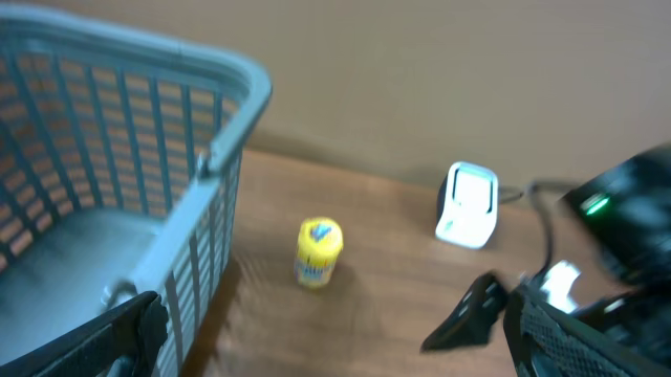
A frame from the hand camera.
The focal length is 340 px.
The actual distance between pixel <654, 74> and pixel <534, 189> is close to 0.256 m.
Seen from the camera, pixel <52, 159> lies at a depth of 0.402 m.
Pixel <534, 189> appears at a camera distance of 0.681 m.
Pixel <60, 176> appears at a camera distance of 0.417 m.
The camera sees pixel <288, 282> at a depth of 0.478 m.
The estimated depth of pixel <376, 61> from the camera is 0.553 m.
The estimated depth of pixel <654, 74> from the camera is 0.518 m.
